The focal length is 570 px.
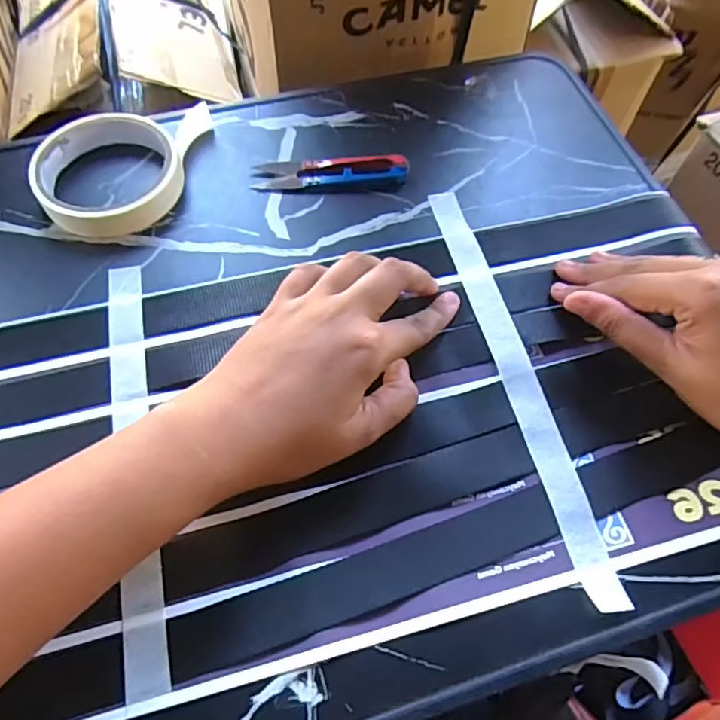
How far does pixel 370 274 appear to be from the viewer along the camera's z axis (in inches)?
11.13

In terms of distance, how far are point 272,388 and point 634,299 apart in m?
0.187

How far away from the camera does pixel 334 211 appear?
0.367m

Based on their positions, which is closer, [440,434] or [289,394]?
[289,394]

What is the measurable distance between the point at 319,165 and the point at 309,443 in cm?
20.8

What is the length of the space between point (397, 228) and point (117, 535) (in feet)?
0.784

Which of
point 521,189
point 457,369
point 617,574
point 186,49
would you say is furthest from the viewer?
point 186,49

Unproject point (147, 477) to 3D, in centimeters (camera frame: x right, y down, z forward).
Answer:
(-8.3, 4.6, 22.5)

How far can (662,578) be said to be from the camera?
0.269 metres

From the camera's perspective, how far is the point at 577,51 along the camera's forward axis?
652 millimetres

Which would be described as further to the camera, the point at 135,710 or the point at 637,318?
the point at 637,318

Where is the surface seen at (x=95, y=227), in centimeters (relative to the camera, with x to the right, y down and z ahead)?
(-15.8, -8.0, 34.2)

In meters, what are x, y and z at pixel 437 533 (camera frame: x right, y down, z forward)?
(0.037, 0.083, 0.274)

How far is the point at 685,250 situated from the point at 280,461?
0.960 ft

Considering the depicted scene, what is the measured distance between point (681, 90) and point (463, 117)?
583 mm

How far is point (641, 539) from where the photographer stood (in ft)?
0.901

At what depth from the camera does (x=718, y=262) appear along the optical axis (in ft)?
0.882

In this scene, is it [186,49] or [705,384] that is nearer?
[705,384]

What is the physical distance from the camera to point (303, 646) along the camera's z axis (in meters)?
0.248

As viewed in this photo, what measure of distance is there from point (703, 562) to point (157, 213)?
1.168ft

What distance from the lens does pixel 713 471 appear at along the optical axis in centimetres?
29.2

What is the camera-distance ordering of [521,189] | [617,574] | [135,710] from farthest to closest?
1. [521,189]
2. [617,574]
3. [135,710]

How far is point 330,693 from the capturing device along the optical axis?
0.241 m
